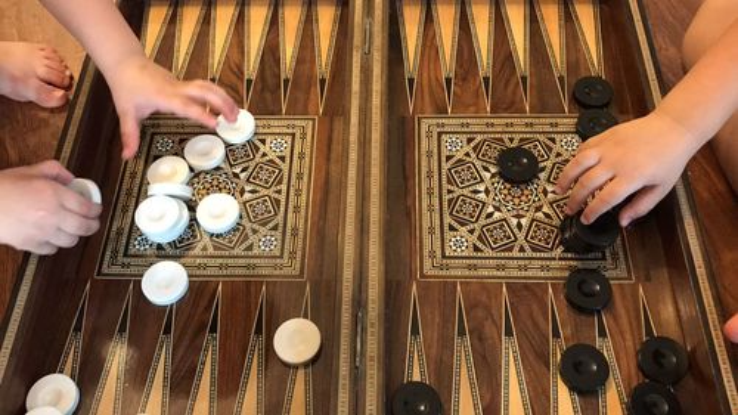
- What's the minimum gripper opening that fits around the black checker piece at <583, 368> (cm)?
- approximately 3.2 cm
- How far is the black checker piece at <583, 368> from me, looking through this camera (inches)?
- approximately 22.9 in
